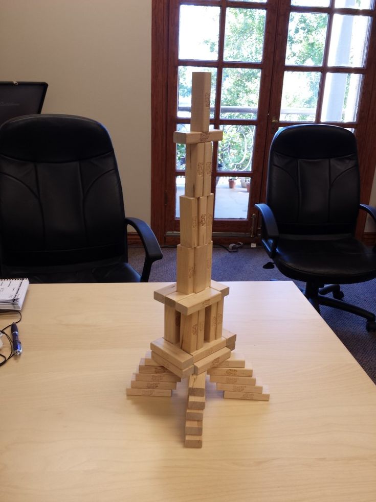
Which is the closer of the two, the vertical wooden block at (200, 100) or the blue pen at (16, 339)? vertical wooden block
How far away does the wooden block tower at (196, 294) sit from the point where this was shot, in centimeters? 88.6
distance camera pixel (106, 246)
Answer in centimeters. 146.1
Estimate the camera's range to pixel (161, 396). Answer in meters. 0.911
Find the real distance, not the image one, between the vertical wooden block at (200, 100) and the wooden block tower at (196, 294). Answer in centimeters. 26.3
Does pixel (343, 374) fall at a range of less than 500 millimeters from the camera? No
